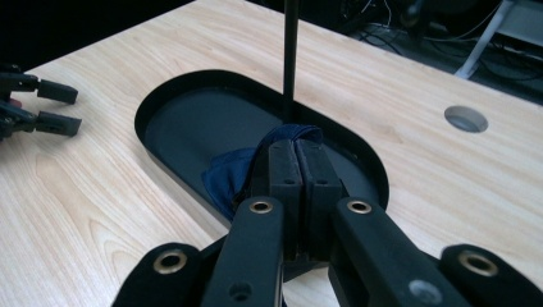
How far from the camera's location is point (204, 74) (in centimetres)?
37.0

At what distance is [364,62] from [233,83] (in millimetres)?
207

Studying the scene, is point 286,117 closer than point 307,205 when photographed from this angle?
No

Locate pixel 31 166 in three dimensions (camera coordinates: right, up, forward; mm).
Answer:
(-267, -15, 308)

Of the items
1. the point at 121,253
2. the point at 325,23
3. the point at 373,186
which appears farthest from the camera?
the point at 325,23

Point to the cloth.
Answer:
(226, 177)

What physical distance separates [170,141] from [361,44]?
0.343 metres

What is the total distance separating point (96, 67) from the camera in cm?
43.4

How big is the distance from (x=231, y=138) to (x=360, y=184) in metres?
0.152

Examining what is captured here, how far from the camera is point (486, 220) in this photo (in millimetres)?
257

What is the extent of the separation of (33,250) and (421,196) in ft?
1.197

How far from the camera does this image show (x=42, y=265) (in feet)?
0.782

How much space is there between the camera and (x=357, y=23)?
5.348 feet

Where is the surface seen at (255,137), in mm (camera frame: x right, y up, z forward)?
(-18, 18, 326)

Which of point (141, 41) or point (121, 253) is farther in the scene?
point (141, 41)

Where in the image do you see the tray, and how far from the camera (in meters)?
(153,102), 0.346 meters

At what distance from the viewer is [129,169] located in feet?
0.995

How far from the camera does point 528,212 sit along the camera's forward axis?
261 mm

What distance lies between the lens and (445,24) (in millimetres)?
1690
